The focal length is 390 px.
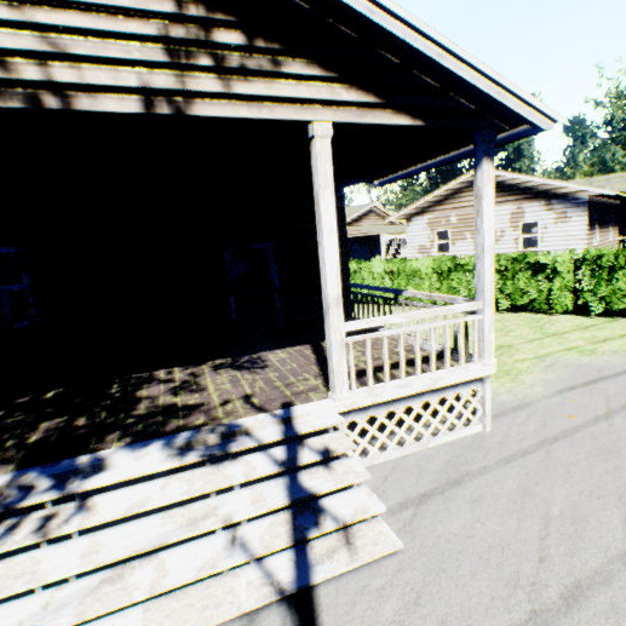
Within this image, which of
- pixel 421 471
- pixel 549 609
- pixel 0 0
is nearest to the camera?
pixel 549 609

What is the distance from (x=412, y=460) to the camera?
544 cm

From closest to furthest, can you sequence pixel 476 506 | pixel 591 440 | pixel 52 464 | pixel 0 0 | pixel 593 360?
pixel 0 0, pixel 52 464, pixel 476 506, pixel 591 440, pixel 593 360

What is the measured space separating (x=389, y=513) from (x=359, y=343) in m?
4.16

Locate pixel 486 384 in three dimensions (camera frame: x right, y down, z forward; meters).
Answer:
(2.69, 1.11, 5.92)

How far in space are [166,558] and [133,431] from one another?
1774 mm

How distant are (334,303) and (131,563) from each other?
334cm

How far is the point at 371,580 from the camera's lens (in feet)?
11.7

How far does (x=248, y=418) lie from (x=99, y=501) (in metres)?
1.69

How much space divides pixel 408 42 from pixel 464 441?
17.4ft

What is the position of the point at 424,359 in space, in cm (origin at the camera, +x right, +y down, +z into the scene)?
(197, 82, 675)

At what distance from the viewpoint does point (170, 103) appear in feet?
13.0

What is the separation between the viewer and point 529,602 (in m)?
3.19

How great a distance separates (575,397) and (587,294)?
7.54 meters

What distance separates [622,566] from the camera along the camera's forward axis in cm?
344

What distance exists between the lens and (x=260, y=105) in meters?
4.26

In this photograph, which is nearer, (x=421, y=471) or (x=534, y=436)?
(x=421, y=471)

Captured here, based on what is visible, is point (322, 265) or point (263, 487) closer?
point (263, 487)

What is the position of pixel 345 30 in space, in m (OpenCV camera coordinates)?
(0.38, -3.25, 4.48)

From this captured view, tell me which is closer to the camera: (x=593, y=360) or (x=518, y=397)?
(x=518, y=397)

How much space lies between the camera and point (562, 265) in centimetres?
1301

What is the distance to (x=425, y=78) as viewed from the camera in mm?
4900

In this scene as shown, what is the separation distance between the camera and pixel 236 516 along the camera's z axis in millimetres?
3760
